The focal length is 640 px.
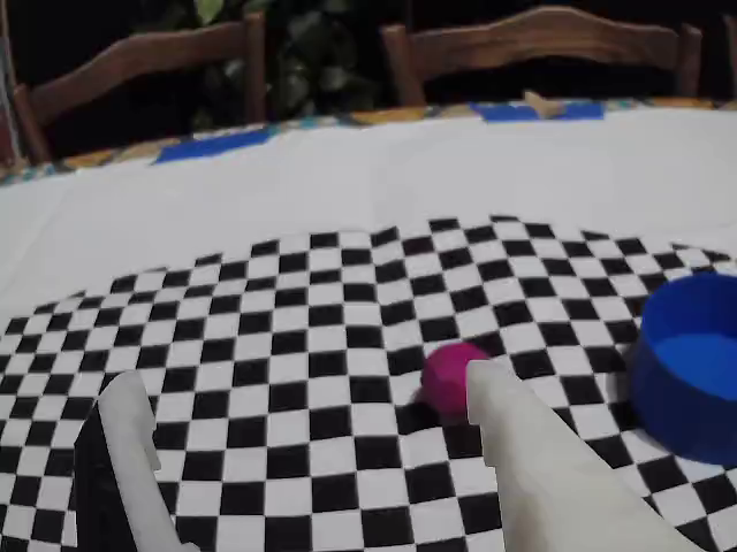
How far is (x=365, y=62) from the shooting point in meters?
1.06

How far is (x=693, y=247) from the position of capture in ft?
1.30

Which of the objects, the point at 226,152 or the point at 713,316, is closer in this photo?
the point at 713,316

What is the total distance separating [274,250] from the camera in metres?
0.41

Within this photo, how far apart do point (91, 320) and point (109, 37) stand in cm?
81.9

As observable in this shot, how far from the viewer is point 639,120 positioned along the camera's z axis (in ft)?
1.95

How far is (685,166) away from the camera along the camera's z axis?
0.51 metres

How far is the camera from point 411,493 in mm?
247

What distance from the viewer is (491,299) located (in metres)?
0.35

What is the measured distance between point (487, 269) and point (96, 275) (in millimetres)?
272

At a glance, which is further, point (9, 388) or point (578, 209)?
point (578, 209)

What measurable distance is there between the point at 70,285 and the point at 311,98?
26.94 inches

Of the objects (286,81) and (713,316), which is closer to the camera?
(713,316)

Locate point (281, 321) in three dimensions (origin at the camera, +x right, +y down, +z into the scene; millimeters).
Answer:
(-74, 28, 345)

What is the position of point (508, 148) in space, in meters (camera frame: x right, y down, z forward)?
(0.080, -0.104, 0.526)

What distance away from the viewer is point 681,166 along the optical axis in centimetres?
50.3

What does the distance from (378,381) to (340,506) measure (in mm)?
77

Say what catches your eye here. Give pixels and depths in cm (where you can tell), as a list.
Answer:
- box [691,368]
- ball [443,370]: 26.7 cm
